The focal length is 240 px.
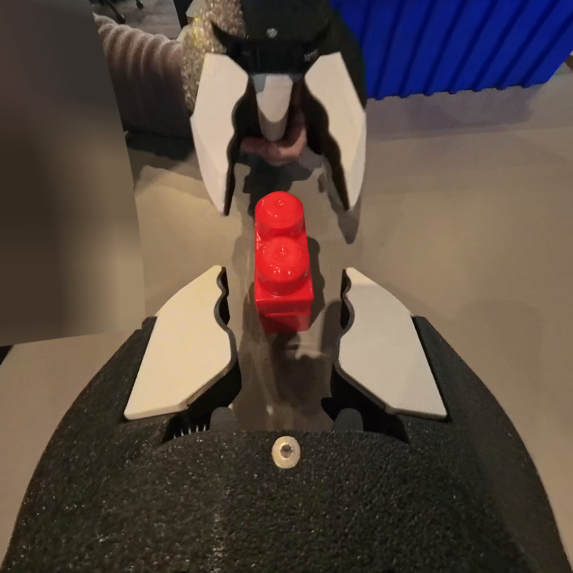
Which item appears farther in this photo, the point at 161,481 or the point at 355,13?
the point at 355,13

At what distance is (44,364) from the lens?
0.171 meters

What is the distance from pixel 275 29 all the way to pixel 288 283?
151 millimetres

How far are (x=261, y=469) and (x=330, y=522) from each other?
0.046 ft

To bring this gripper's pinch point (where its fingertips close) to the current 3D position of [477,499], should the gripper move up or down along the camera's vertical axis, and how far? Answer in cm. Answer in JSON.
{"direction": "down", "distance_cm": 5.0}

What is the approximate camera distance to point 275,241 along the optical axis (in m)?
0.115

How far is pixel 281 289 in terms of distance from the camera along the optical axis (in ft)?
0.375

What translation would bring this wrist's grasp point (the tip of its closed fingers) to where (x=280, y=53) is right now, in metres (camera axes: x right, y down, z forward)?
(-0.003, -0.132, 0.004)

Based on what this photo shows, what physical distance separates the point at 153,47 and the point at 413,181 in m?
0.273

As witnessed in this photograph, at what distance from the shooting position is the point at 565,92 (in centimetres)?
30.3

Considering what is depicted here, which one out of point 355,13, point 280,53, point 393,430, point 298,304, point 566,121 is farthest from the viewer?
point 566,121

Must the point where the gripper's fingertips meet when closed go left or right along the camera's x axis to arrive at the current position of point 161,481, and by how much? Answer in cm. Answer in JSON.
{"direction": "left", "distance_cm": 2.2}

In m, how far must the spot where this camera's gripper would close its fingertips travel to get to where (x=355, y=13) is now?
0.282

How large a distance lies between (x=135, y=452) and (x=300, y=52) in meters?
0.206

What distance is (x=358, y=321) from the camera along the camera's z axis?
8.7 centimetres

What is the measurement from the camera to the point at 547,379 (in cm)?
15.7

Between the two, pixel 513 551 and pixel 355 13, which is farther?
pixel 355 13

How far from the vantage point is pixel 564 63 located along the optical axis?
334mm

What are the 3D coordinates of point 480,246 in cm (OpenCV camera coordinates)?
(16.5, -3.4, 20.5)

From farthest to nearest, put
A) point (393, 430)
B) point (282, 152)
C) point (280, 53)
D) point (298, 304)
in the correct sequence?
point (282, 152) → point (280, 53) → point (298, 304) → point (393, 430)

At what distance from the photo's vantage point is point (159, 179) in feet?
0.834

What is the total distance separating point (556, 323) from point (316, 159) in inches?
9.72

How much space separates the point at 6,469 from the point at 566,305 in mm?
389

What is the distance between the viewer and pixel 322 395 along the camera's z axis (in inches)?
6.18

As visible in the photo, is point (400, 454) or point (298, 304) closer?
point (400, 454)

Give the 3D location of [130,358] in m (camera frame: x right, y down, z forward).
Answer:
(-0.047, 0.022, 0.073)

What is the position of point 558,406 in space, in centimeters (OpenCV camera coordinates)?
(16.9, 7.5, 15.0)
